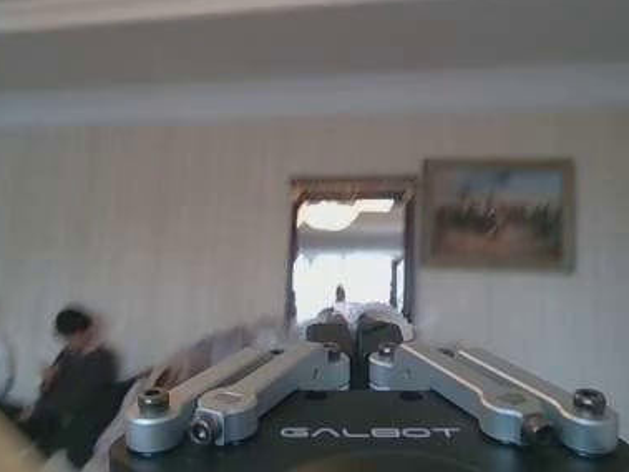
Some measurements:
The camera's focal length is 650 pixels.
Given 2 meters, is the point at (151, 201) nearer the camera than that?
nope
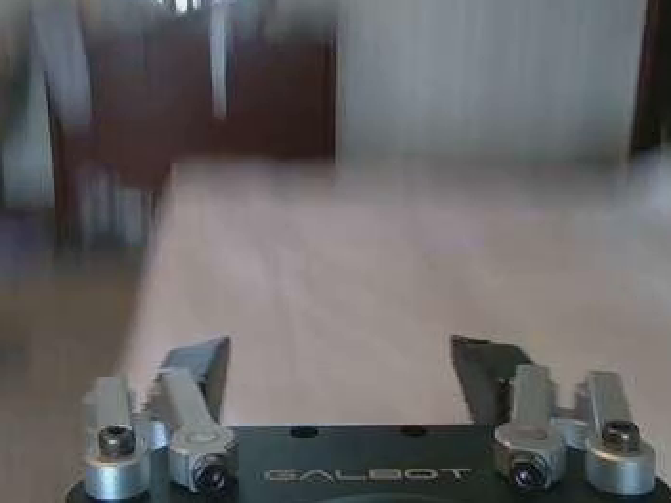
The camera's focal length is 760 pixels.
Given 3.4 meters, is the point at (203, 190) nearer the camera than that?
yep
